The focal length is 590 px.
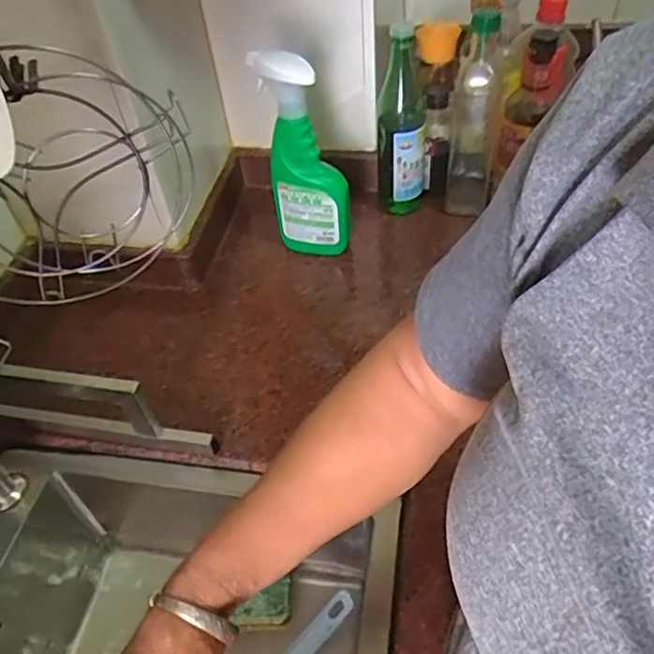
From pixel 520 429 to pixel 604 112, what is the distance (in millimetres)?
121

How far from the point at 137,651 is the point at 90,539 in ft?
1.51

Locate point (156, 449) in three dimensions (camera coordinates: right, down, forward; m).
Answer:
(-0.184, 0.131, 0.635)

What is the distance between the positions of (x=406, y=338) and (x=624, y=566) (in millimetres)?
248

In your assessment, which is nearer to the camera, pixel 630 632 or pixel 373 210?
pixel 630 632

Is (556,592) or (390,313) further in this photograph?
(390,313)

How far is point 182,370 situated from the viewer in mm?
717

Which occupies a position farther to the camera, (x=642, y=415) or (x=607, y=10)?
(x=607, y=10)

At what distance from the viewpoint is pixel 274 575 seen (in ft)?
1.23

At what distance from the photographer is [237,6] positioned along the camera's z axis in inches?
29.80

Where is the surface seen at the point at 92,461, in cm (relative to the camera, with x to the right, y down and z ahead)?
(-25.7, 14.7, 64.6)

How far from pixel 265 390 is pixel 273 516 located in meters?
0.32

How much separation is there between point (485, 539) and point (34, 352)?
635 mm

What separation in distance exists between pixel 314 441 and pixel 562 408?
0.20 metres

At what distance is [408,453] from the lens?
40.7 centimetres

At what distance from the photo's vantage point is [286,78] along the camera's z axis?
2.103 feet

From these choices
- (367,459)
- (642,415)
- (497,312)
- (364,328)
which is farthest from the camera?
(364,328)

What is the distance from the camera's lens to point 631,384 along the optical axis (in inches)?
7.98

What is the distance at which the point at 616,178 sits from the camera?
219 millimetres

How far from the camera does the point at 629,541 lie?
0.19 metres

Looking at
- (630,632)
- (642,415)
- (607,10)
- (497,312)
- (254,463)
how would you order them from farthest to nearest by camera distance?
(607,10), (254,463), (497,312), (642,415), (630,632)

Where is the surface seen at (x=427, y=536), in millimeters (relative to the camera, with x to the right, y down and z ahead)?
(94, 196, 552)

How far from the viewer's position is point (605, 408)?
0.679 feet
